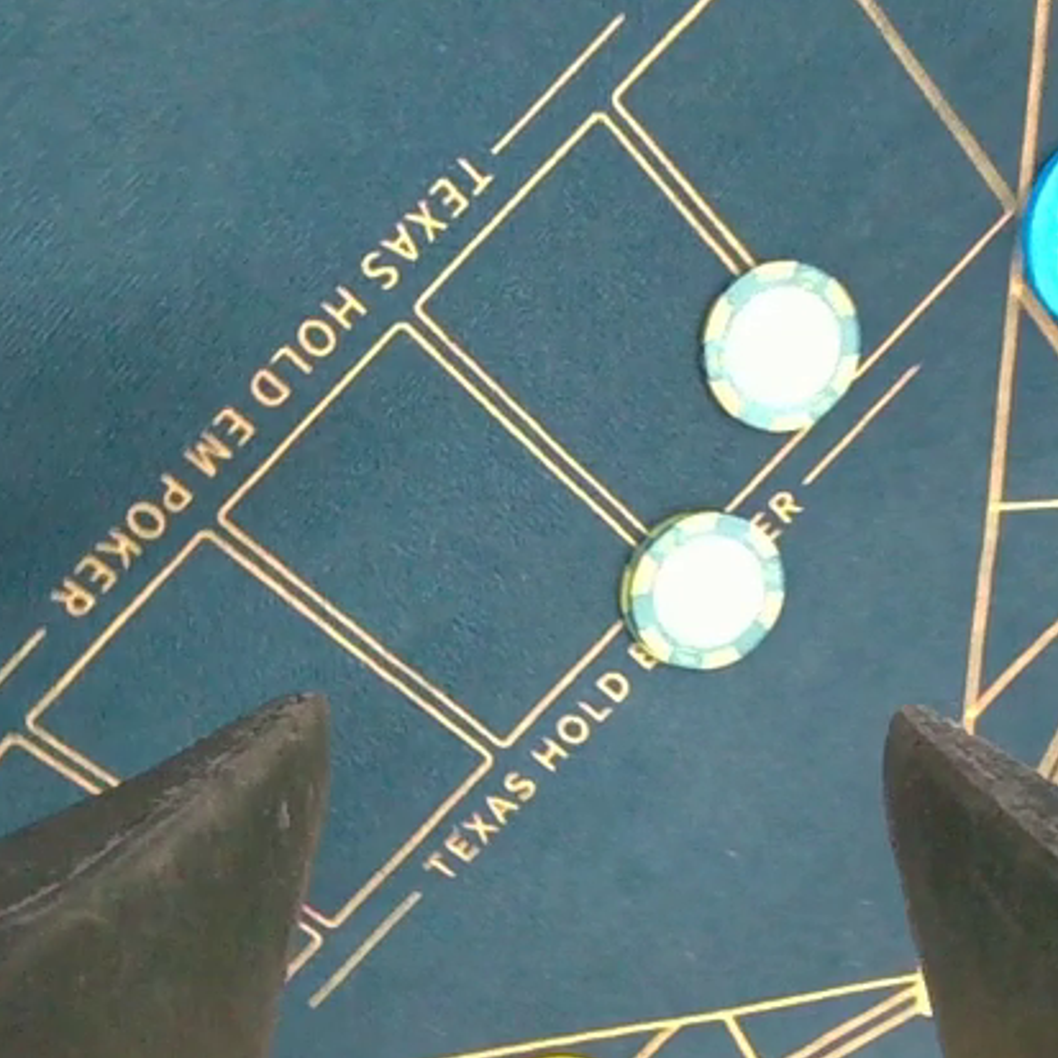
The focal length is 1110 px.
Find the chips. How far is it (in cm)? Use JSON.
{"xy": [705, 590], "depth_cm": 27.3}
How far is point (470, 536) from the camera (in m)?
0.260
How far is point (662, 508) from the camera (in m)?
0.271
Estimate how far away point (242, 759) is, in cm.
11.8
